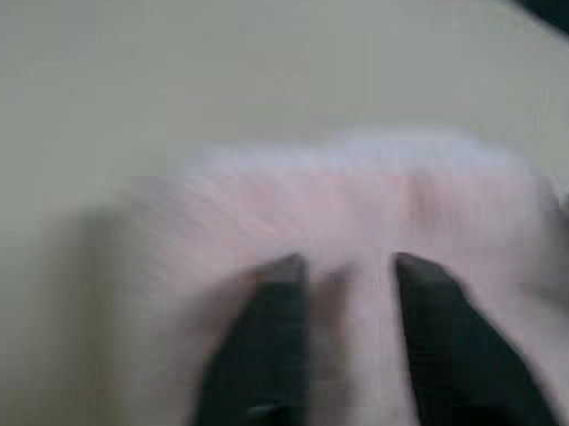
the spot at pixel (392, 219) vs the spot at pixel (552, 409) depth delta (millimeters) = 67
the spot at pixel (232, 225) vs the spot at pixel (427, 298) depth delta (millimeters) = 24
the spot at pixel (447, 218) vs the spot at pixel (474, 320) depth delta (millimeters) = 68
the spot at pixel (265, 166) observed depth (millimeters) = 115
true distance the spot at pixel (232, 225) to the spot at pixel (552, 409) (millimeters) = 72
